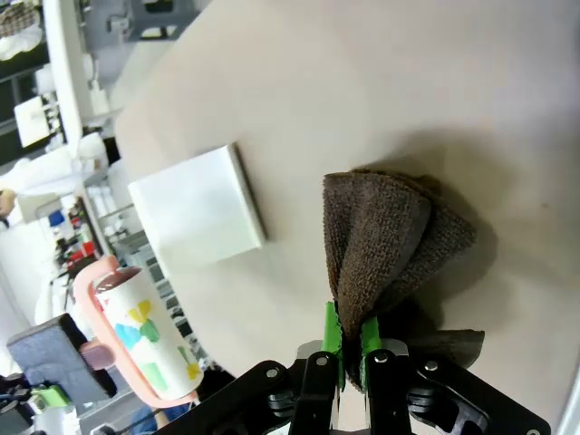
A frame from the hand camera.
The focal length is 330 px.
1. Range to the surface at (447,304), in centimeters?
About 19.8 cm.
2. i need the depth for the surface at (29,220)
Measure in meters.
3.452 m or so.
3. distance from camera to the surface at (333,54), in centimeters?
18.9 cm, roughly.
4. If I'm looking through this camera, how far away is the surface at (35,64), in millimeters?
Close to 3358 mm.
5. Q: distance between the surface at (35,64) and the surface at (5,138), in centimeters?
Best guess: 113.9 cm.
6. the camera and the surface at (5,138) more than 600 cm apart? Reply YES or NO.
NO
